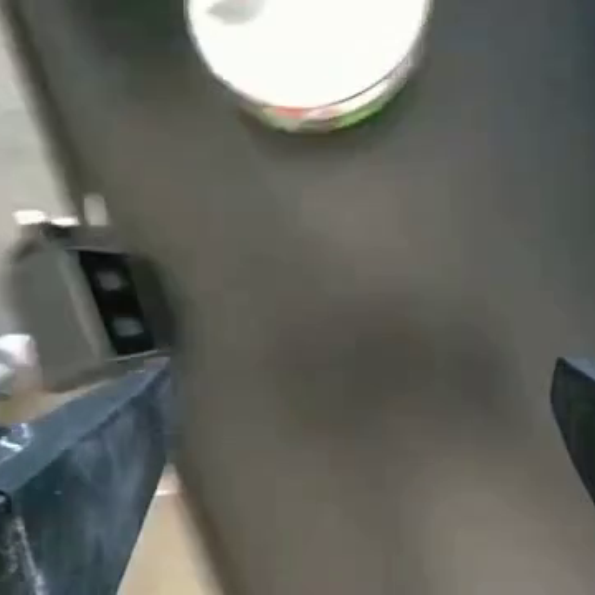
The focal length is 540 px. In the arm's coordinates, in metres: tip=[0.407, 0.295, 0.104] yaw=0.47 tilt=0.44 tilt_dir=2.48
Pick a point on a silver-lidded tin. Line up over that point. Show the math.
Silver-lidded tin: at (313, 58)
Where the gripper would land: (410, 355)
Error right in the picture ≈ -0.033 m
Error up in the picture ≈ 0.112 m
Picture right, in the arm's axes = (cos(yaw), sin(yaw)) = (cos(0.47), sin(0.47)) = (0.892, 0.453)
Picture up, in the arm's axes = (-sin(yaw), cos(yaw)) = (-0.453, 0.892)
Move = error right · picture right + error up · picture up = -0.033 · (0.892, 0.453) + 0.112 · (-0.453, 0.892) = (-0.080, 0.085) m
Target = tip + move = (0.407, 0.295) + (-0.080, 0.085) = (0.327, 0.380) m
Distance to move = √((-0.080)² + 0.085²) = 0.117 m
Already lined up (within 0.02 m)? 0.117 ≥ 0.02, so no
